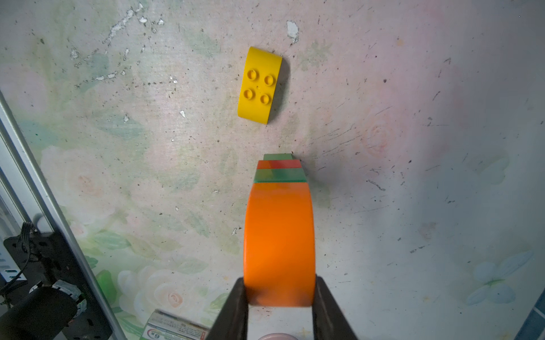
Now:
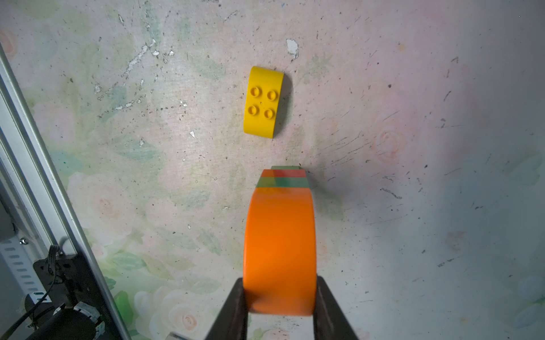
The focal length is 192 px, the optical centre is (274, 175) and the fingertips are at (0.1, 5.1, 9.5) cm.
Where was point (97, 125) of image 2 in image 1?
[74, 96]
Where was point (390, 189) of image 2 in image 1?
[375, 181]
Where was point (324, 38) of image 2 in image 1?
[325, 24]
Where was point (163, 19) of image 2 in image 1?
out of view
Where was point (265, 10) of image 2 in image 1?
out of view
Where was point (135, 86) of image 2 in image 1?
[119, 55]
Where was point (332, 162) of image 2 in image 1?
[324, 152]
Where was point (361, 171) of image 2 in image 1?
[351, 163]
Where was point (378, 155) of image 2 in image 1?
[368, 149]
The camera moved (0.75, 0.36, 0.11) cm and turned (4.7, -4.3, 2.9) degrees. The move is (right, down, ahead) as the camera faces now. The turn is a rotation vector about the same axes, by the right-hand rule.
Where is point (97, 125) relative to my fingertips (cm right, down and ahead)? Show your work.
Match in image 1: (74, 96)
Lens distortion: small
Corrected for the turn = (74, 96) rotated by (-4.7, 4.3, -2.9) degrees = (104, 127)
Parallax in x = 104 - 97 = 7 px, too small to triangulate
Depth by eye: about 22.2 cm
Right of the camera: about -20.6 cm
Down from the camera: about -5.4 cm
From the fingertips = (right, down, depth) - fingertips = (-20.6, -5.4, 22.2) - (0.1, 5.1, 9.5) = (-20.7, -10.5, 12.7) cm
Would closing now pinch that exact spot? no
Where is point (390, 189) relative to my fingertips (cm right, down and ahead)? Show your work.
Match in image 1: (375, 181)
Lens distortion: small
Corrected for the turn = (375, 181) rotated by (-4.7, 4.3, -2.9) degrees = (395, 192)
Parallax in x = 395 - 390 = 5 px, too small to triangulate
Depth by eye: about 23.0 cm
Right of the camera: about 13.8 cm
Down from the camera: about 1.5 cm
From the fingertips = (right, down, depth) - fingertips = (13.8, 1.5, 23.0) - (0.1, 5.1, 9.5) = (13.7, -3.6, 13.5) cm
Would closing now pinch that exact spot? no
